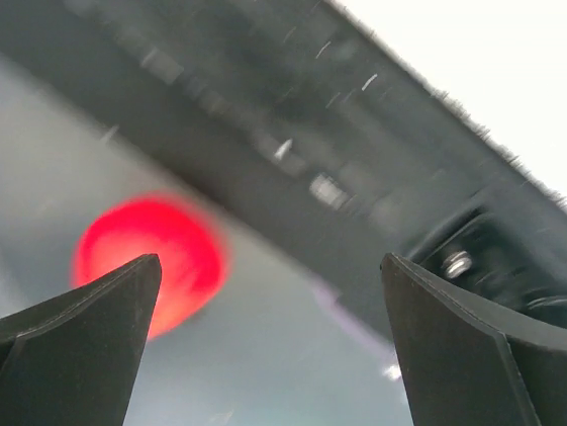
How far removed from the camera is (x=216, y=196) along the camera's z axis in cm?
24.4

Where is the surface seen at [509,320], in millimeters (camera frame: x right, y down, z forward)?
(49, 23, 86)

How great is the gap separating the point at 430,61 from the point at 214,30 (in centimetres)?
10.9

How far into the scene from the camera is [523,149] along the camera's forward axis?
0.709ft

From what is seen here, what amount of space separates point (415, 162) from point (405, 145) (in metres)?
0.012

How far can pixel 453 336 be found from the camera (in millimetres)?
91

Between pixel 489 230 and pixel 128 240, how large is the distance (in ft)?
0.679

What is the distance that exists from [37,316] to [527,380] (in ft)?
0.315

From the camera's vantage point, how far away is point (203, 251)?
21.0 centimetres

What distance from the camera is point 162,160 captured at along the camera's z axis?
23.5cm

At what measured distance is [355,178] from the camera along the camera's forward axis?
0.232 m

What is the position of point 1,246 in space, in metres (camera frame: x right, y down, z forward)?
(-0.201, 0.024, 0.275)

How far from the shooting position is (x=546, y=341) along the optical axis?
71mm

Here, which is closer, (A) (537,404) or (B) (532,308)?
(A) (537,404)

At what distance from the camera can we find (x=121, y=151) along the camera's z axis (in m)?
0.234

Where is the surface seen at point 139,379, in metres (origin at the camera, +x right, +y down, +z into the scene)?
(-0.123, 0.143, 0.336)

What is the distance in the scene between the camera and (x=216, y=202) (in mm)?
246

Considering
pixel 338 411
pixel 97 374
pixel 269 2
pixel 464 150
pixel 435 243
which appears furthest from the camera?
pixel 338 411

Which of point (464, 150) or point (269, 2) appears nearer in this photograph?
point (269, 2)

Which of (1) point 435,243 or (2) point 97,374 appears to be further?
(1) point 435,243

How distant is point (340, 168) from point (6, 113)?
19.9cm

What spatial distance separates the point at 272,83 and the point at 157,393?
0.282 metres

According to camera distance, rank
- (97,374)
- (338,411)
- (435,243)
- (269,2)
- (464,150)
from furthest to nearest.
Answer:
1. (338,411)
2. (435,243)
3. (464,150)
4. (269,2)
5. (97,374)
